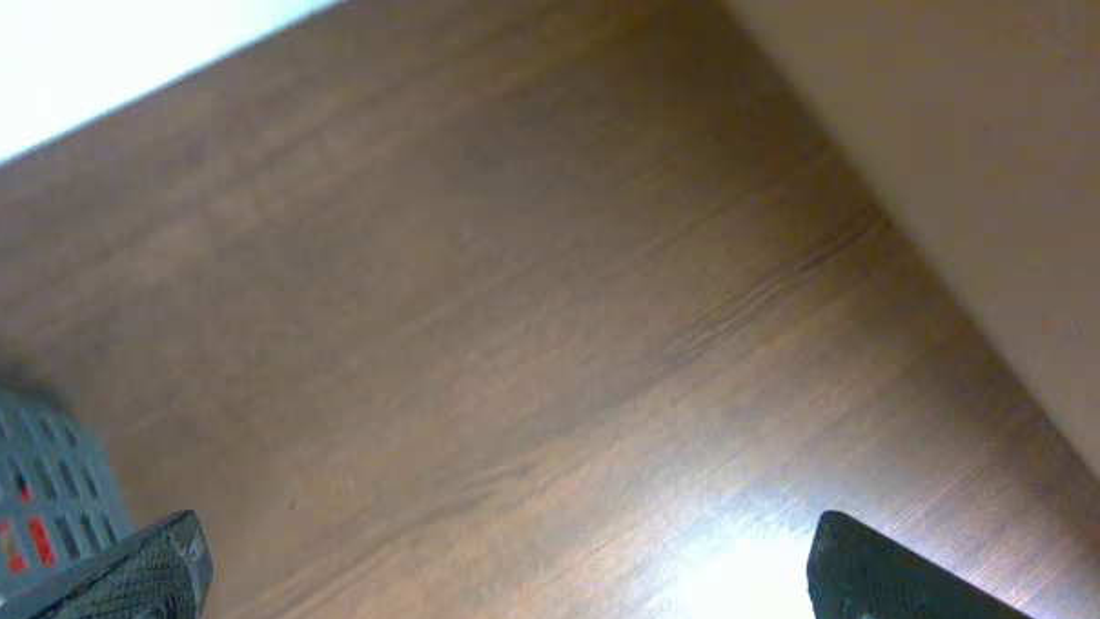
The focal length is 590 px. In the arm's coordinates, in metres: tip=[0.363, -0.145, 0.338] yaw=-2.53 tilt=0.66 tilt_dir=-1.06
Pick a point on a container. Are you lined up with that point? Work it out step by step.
Container: at (10, 492)
Where the gripper would land if lowered straight down: (479, 482)
Gap right in the picture ≈ -0.229 m
Gap up in the picture ≈ -0.003 m
Picture right, in the arm's axes = (cos(yaw), sin(yaw)) = (cos(-2.53), sin(-2.53)) = (-0.819, -0.574)
Picture up, in the arm's axes = (-sin(yaw), cos(yaw)) = (0.574, -0.819)
Move = gap right * picture right + gap up * picture up = -0.229 * (-0.819, -0.574) + (-0.003) * (0.574, -0.819) = (0.186, 0.134) m
Target = tip + move = (0.363, -0.145) + (0.186, 0.134) = (0.549, -0.011) m
Length of the move = sqrt(0.186^2 + 0.134^2) = 0.229 m
Lined up (within 0.02 m)? 0.229 >= 0.02, so no
